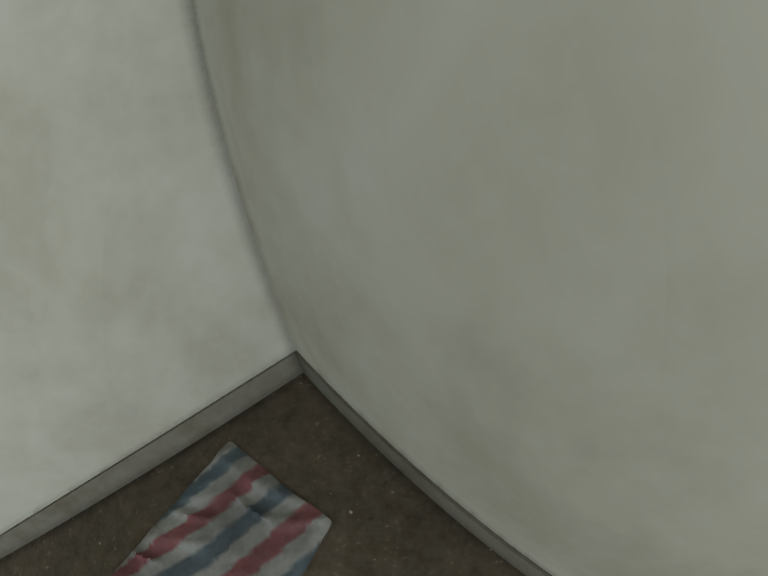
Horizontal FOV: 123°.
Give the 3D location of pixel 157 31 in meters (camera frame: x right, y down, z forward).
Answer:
(-0.523, -0.592, 0.561)

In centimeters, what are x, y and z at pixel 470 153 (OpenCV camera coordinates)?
(7.4, -11.5, 28.6)

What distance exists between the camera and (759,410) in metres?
0.153

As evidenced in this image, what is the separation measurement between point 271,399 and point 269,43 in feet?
3.710

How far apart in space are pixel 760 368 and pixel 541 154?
233mm

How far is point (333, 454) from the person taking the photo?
1025 millimetres

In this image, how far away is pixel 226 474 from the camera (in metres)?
0.976

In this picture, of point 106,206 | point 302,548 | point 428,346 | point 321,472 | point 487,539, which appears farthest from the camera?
point 321,472

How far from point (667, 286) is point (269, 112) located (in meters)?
0.594

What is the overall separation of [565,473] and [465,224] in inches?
13.57

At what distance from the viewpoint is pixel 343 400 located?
3.482 ft

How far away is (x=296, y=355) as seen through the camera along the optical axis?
1.247 metres

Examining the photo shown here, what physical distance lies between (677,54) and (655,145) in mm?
60

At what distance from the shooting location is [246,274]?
1.011 metres

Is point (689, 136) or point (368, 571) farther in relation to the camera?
point (368, 571)

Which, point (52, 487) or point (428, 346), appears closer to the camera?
point (428, 346)

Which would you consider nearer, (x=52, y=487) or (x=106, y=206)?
(x=106, y=206)

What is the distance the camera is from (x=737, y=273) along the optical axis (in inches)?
5.86

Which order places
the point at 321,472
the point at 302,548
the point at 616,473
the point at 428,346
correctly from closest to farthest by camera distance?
the point at 616,473
the point at 428,346
the point at 302,548
the point at 321,472

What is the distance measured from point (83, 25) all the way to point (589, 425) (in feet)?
3.746

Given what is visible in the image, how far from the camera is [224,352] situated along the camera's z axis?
105.9cm

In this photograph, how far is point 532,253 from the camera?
28.7 cm

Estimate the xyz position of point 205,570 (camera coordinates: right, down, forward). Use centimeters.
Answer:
(-50.8, 80.5, 70.9)
